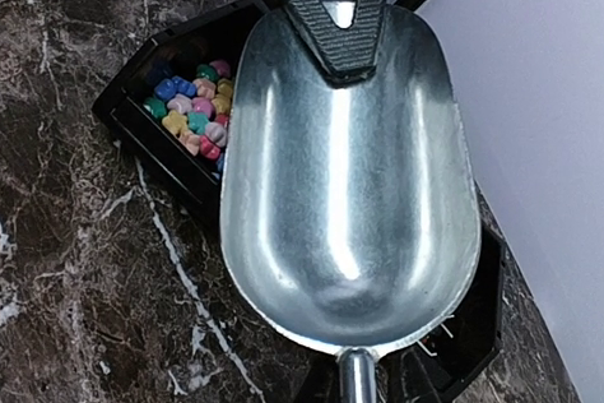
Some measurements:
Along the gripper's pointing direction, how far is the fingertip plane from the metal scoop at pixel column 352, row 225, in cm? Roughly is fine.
4
